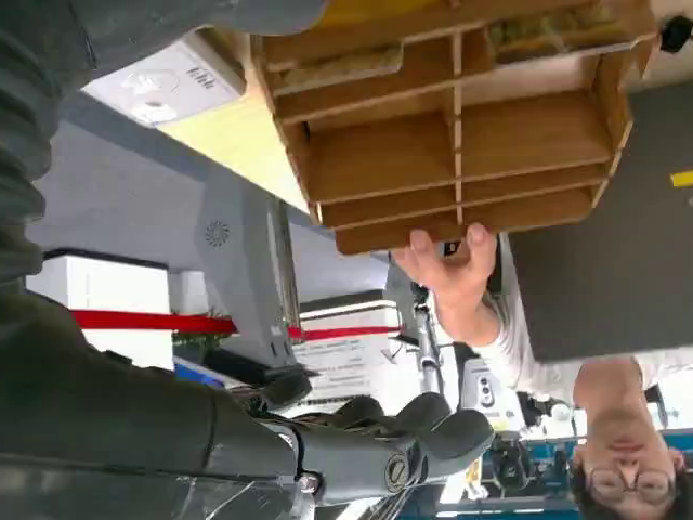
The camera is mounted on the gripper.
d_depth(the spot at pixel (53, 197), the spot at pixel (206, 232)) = 76 centimeters
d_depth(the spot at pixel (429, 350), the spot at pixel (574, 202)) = 199 centimeters
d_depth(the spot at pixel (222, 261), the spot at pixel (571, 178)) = 125 centimeters
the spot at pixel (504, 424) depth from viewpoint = 205 centimeters
